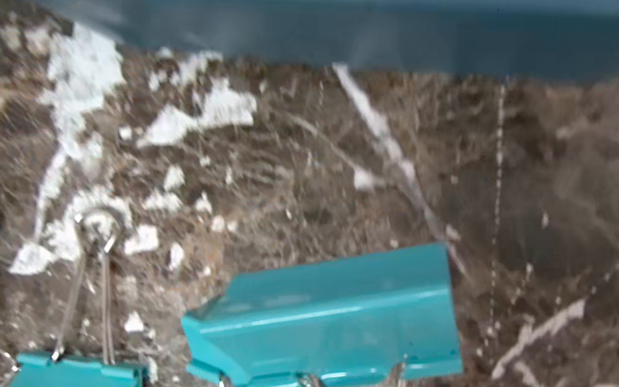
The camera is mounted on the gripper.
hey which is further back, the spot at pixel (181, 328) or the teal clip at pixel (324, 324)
The spot at pixel (181, 328).
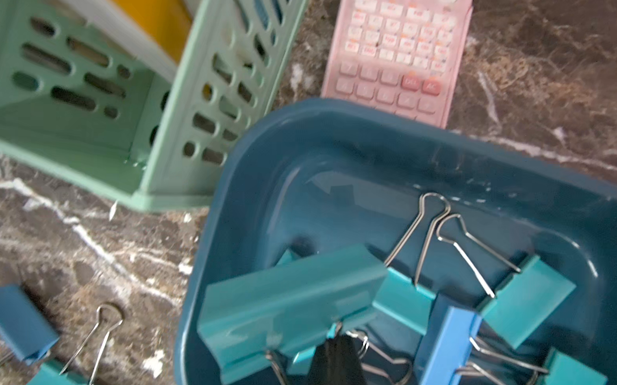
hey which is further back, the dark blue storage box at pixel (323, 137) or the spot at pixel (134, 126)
The spot at pixel (134, 126).
